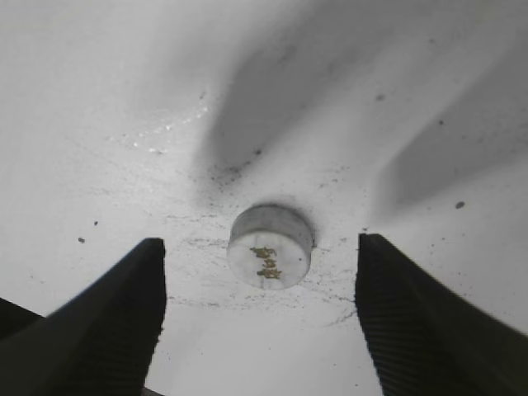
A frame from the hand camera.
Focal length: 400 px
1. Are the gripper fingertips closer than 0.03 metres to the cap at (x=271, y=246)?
yes
